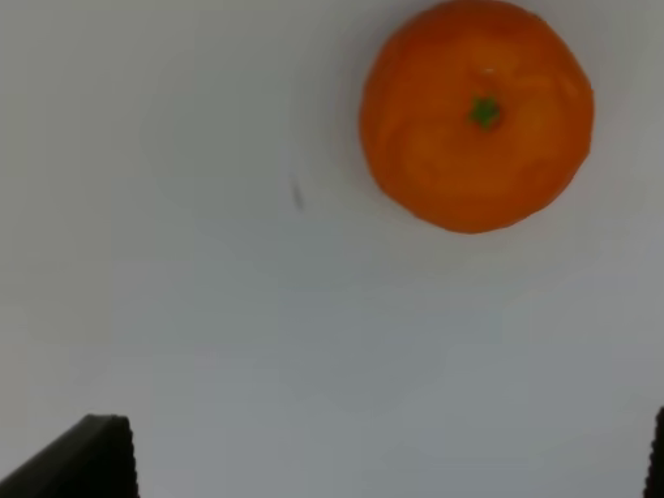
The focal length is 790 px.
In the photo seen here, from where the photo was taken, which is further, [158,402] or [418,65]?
[158,402]

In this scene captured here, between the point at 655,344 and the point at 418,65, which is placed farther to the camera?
the point at 655,344

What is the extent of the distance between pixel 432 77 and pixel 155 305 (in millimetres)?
147

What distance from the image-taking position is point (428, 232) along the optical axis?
12.16 inches

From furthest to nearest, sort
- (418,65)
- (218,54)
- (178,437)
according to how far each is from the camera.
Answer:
(178,437) > (218,54) > (418,65)

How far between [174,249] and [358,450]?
11.1 cm

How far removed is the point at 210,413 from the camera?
330 mm

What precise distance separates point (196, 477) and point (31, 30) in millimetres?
189

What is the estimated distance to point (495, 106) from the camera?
24.7cm

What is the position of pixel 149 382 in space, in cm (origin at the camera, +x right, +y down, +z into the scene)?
(-7.4, 5.4, 32.9)

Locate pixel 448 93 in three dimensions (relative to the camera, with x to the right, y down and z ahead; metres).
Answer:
(0.037, -0.049, 0.249)

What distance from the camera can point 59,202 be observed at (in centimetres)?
31.8

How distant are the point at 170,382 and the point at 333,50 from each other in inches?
5.85

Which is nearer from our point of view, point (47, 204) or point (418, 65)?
point (418, 65)

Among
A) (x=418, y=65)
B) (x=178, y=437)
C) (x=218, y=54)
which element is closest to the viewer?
(x=418, y=65)

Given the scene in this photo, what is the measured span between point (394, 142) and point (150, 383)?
0.148 m

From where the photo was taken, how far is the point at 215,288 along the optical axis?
12.58 inches

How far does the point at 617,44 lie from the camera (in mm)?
291

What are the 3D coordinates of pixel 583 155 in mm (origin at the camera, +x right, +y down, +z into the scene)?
(84, -31, 262)

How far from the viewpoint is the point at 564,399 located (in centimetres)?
31.6

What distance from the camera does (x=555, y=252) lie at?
306 mm

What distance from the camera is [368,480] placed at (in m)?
0.329

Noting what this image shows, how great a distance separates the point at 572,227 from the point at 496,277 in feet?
0.114
